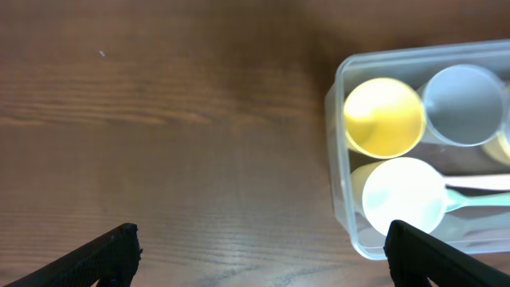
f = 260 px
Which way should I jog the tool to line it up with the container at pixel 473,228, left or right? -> Right
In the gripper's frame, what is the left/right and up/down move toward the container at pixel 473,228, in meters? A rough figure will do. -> Right 0.28 m; down 0.17 m
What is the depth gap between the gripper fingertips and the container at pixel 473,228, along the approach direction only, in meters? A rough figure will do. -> 0.18 m
